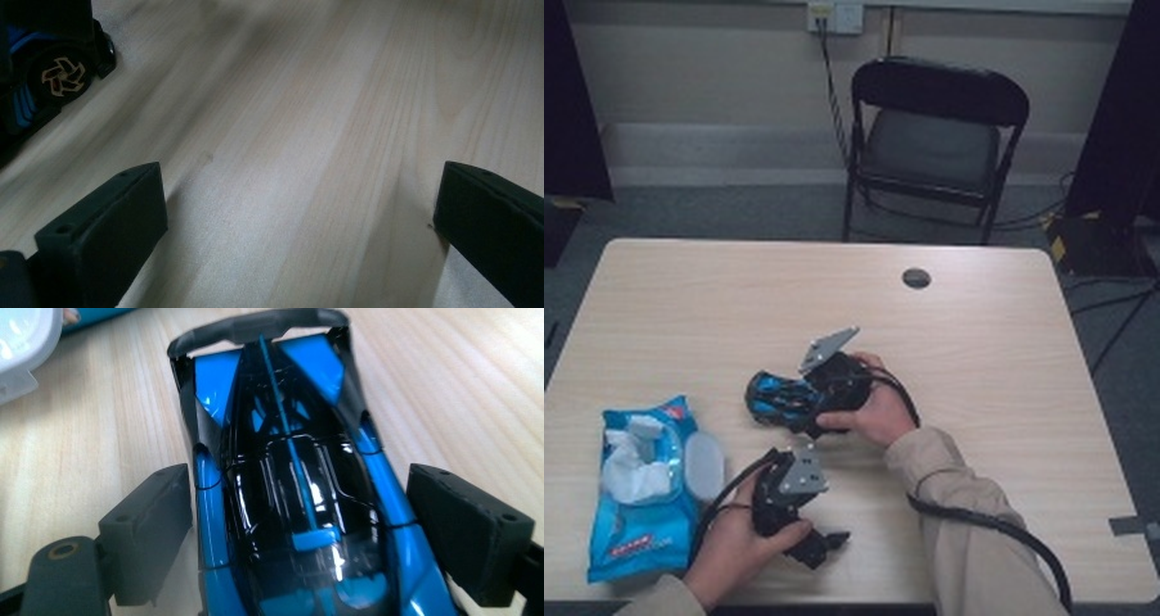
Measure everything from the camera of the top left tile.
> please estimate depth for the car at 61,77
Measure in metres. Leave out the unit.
0.112
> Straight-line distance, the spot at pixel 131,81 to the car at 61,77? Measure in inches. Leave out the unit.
1.0
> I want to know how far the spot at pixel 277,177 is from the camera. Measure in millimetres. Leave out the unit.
104
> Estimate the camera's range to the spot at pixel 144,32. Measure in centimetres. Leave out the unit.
13.9
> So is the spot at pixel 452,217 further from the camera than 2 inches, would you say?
Yes.
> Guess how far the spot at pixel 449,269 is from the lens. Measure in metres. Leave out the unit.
0.091
